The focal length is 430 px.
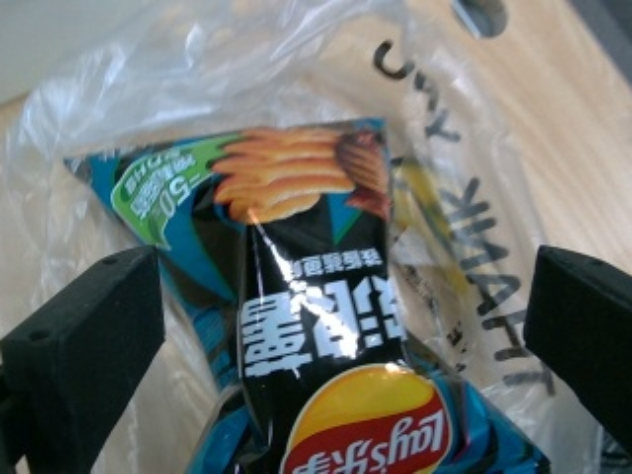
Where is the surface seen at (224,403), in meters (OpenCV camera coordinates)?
(-0.032, 0.059, 0.150)

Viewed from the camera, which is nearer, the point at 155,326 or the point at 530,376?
the point at 155,326

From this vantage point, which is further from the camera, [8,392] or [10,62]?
[10,62]

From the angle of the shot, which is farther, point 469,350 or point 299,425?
point 469,350

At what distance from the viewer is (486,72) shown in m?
0.321

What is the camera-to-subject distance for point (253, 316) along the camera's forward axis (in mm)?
133

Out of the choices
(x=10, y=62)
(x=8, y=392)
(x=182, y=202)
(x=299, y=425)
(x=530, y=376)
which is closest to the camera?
(x=8, y=392)

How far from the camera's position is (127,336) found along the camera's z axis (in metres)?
0.080

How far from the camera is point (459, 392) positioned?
15.9cm

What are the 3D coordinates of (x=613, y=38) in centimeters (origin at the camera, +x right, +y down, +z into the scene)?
(86.8, -58.0, 126.2)

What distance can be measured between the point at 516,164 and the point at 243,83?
5.72 inches

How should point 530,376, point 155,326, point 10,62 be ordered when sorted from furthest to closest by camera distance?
point 530,376
point 10,62
point 155,326

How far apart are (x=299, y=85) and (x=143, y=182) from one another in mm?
130

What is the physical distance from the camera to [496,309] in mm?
231

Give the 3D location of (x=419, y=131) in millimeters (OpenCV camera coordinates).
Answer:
(61, -62, 255)

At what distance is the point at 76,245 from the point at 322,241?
14.4 centimetres

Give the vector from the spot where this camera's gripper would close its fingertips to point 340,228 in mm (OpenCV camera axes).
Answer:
(2, -10, 36)

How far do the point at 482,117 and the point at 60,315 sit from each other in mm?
231

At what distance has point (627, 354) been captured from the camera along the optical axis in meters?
0.071

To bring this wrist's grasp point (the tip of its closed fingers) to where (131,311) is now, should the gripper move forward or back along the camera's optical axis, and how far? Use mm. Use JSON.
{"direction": "back", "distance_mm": 31}

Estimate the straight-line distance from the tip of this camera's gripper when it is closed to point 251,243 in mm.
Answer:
38

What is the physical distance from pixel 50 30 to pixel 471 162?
0.223m

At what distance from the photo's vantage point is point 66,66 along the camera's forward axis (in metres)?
0.161

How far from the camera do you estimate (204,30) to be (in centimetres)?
16.7

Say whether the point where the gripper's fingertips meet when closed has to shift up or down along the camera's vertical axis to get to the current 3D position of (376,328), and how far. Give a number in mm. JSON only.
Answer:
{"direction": "down", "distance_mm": 22}

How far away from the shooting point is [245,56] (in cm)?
17.8

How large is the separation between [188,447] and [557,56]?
38.2 centimetres
